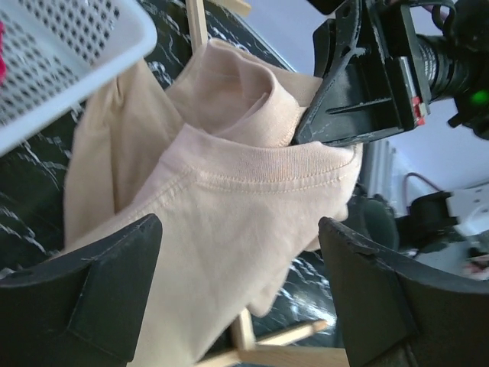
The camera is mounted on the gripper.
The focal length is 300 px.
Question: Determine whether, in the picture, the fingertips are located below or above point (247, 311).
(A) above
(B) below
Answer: (A)

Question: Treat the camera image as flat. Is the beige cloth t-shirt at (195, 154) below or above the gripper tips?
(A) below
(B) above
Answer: (B)

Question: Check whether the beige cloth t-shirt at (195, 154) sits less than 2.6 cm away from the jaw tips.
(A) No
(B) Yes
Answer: (A)

